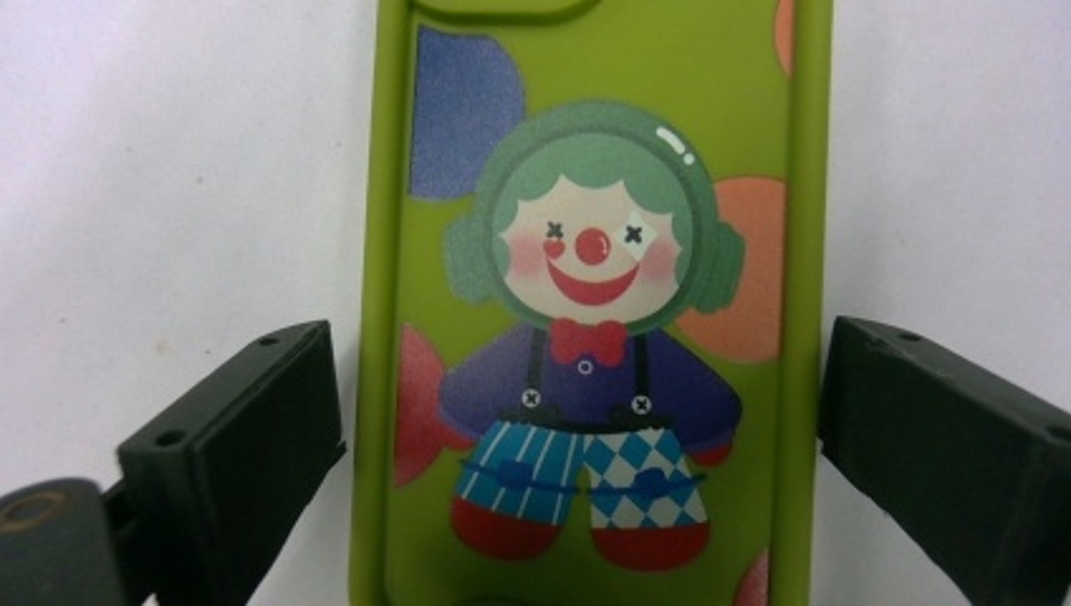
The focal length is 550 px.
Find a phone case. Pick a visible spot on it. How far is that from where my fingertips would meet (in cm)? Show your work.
Where the fingertips would meet: pixel (582, 339), depth ≈ 11.4 cm
Phone case: pixel (589, 390), depth ≈ 8.6 cm
Forward = object depth - fingertip depth = 8.6 - 11.4 = -2.8 cm
Right of the fingertips ≈ -0.1 cm
Down from the fingertips ≈ 0.6 cm
Distance = sqrt(forward^2 + right^2 + down^2) = sqrt((-2.8)^2 + (-0.1)^2 + 0.6^2) = 2.9 cm
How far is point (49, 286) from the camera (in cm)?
11.4
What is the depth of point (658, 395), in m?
0.09
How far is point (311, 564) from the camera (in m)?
0.10
